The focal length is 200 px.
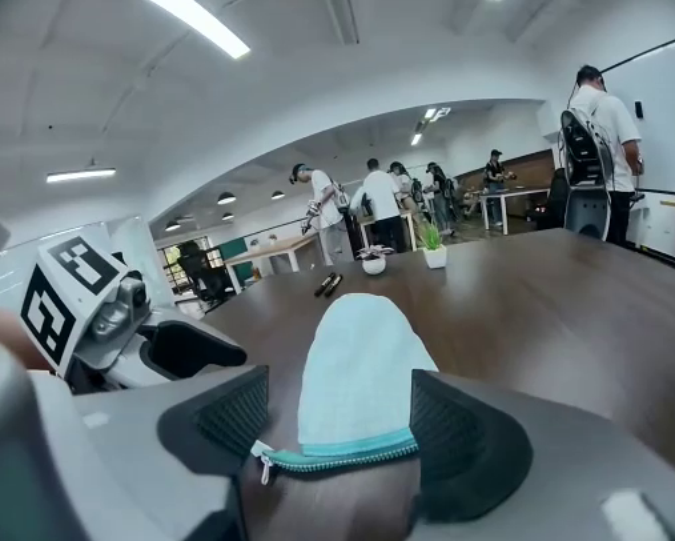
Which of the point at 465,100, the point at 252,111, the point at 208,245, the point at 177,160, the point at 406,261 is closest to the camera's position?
the point at 406,261

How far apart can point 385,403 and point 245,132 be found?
145.81 inches

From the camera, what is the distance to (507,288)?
0.965 feet

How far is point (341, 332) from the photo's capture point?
0.231 meters

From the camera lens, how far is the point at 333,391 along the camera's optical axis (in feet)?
0.575

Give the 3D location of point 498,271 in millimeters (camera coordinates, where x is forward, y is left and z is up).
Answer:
(364, -346, -1)

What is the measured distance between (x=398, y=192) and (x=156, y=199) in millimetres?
4873

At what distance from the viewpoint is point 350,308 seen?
252 millimetres

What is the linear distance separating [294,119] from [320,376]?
3.284 m

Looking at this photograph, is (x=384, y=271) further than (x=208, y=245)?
No

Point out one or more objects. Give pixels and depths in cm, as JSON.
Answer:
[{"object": "zipper", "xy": [338, 451], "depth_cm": 12.7}]

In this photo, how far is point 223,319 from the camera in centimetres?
51.6

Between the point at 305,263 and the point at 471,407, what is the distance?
2.428 metres

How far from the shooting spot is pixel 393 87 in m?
2.066

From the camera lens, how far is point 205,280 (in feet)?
8.281

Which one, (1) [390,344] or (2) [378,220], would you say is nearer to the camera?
(1) [390,344]

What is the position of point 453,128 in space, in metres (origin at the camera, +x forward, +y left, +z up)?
(4.148, -2.994, 3.689)

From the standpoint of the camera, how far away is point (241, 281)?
9.777ft
